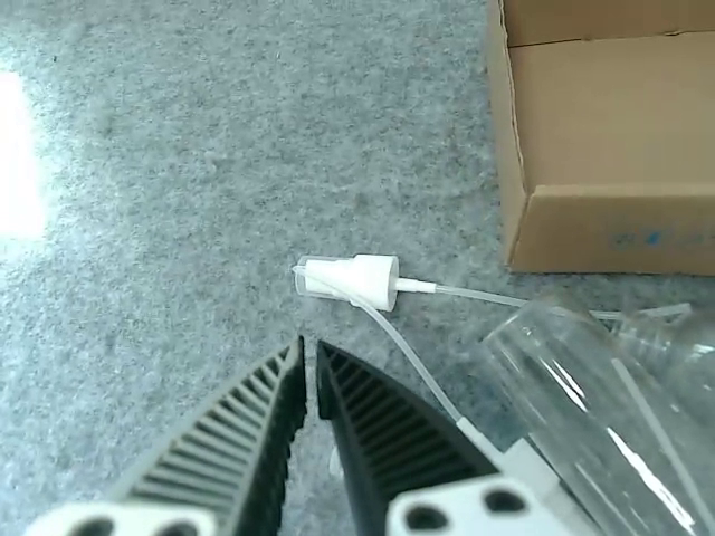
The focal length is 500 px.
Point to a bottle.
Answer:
(592, 385)

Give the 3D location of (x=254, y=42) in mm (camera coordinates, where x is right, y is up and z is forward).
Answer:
(-65, 146, 322)

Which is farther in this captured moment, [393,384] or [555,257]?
[555,257]

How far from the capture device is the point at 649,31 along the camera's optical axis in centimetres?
27.1

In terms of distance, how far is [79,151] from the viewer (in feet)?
0.97

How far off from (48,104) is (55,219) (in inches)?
3.95

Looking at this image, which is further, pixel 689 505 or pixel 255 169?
pixel 255 169

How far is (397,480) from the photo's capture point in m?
0.08

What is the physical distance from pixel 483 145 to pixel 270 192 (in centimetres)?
11.0

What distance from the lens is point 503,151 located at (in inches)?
8.78

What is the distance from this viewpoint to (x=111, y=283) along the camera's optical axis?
24.3 centimetres

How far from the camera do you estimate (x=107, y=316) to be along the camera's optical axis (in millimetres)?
234

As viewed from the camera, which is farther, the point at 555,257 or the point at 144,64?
the point at 144,64

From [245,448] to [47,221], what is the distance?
9.38 inches

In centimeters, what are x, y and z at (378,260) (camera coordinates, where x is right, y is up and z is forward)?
(0.9, 0.4, 21.0)

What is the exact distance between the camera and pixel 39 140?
0.30 meters

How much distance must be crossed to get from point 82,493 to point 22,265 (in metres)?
0.12

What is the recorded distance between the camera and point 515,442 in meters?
0.18
